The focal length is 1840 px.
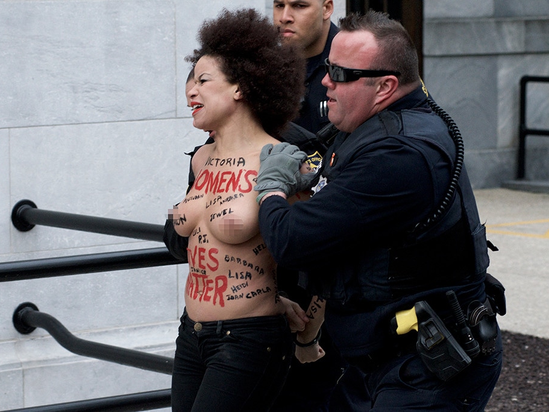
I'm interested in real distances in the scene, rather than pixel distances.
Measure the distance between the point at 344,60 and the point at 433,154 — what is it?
0.39 m

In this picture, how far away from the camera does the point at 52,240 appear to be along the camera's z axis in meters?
9.37

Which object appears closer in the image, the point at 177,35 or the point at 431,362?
the point at 431,362

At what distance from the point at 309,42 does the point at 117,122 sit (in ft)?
6.99

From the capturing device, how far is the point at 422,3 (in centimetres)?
1868

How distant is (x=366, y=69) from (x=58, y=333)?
3688 mm

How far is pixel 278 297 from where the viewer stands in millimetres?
5645

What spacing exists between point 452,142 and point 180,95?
4628mm

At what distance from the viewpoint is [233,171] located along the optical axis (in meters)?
5.59

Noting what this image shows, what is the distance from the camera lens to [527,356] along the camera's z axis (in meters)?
11.6

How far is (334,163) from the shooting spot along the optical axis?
5.25m

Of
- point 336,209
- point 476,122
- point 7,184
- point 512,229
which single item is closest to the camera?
point 336,209

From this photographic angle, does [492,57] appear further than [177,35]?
Yes

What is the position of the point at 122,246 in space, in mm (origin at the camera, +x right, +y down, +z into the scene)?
(-796, 212, 9628)

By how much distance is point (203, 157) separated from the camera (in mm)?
6010

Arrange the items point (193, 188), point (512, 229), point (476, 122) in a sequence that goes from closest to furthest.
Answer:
1. point (193, 188)
2. point (512, 229)
3. point (476, 122)

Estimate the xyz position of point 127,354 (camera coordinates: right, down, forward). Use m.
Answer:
(-0.59, 0.60, 7.40)

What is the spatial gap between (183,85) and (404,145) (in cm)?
484

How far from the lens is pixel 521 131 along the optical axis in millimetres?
24052

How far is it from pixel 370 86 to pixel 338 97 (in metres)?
0.11

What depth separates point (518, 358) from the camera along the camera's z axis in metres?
11.6

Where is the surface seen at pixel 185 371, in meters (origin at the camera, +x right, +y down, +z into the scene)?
(-0.27, 0.51, 5.64)

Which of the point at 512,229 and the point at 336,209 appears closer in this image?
the point at 336,209
